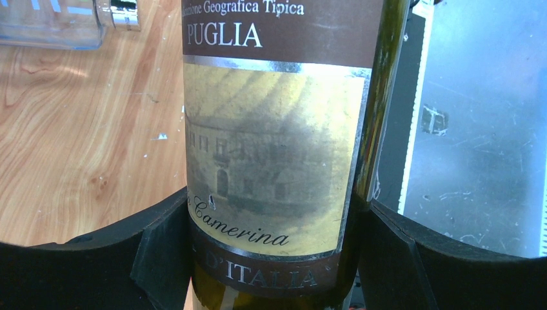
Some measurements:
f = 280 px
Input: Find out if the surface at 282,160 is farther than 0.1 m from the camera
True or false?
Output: false
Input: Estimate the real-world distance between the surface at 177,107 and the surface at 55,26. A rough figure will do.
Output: roughly 0.13 m
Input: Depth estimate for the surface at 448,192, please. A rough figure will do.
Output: roughly 0.46 m
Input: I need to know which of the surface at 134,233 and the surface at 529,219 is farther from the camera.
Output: the surface at 529,219
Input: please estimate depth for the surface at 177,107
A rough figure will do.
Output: roughly 0.34 m
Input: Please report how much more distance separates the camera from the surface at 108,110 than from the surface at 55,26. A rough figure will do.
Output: roughly 0.08 m
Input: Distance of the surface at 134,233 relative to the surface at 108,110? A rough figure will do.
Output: roughly 0.28 m
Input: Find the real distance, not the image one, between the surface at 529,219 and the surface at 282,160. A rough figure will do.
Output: roughly 0.67 m
